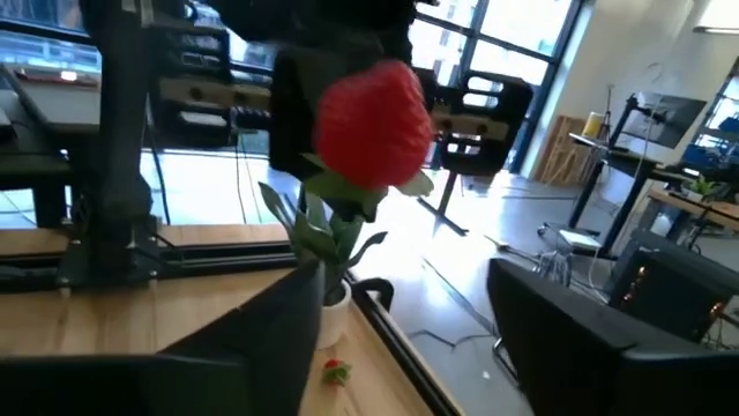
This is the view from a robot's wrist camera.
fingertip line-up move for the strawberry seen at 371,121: Left by 1.2 cm and up by 4.4 cm
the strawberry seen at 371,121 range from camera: 8.6 cm
